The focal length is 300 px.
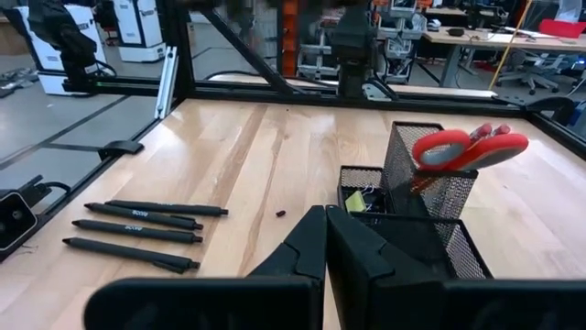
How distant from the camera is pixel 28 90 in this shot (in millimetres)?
3055

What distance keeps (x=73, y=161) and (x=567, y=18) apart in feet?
11.875

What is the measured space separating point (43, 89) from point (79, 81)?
335.5cm

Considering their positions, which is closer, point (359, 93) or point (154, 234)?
point (154, 234)

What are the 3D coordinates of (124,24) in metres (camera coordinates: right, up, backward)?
(-1.988, 1.652, -3.413)

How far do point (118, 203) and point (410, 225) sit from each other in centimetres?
31.8

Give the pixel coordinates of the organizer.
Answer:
(430,206)

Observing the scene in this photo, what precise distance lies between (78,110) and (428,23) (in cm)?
305.3

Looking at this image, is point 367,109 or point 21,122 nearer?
point 367,109

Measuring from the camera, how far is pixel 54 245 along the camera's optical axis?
0.291 m

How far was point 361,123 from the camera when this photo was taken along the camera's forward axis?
0.561 meters

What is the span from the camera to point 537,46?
188.5 centimetres

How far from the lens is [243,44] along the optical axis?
0.581 meters

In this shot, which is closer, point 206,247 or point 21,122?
point 206,247

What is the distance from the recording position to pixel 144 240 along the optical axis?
0.983 ft

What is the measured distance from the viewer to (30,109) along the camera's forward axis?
2664mm

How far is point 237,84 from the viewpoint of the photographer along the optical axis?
669mm

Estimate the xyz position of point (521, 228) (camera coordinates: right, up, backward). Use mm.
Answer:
(259, -72, -333)
